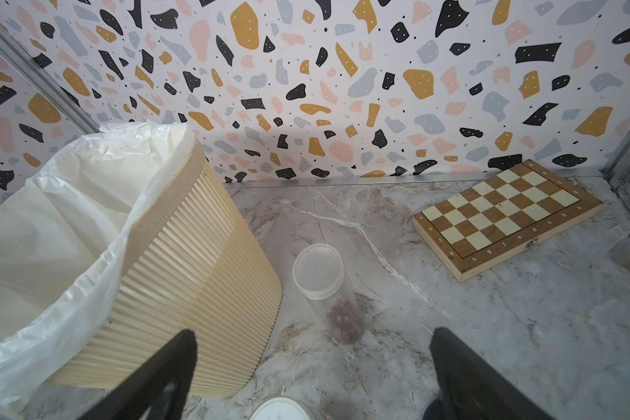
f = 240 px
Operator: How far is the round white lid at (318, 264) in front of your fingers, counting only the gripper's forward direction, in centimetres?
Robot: 14 centimetres
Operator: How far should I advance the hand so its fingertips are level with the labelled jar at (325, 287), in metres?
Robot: 0.12 metres
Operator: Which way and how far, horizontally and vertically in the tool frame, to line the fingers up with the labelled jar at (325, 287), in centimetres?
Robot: Right 1 centimetre and down 9 centimetres
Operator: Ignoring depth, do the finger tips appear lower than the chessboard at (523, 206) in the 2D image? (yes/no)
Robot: Yes
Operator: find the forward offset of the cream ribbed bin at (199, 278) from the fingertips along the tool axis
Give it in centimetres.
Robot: 13 centimetres
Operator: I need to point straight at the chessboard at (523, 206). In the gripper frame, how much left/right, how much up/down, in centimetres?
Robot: Right 33 centimetres and down 9 centimetres
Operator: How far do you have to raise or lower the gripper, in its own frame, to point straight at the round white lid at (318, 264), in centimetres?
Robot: Down 8 centimetres
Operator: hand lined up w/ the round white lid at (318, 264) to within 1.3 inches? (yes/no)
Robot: No
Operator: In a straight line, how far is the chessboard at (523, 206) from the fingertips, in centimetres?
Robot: 45 centimetres
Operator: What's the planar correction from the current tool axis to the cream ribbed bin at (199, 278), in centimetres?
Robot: Left 12 centimetres and down 9 centimetres
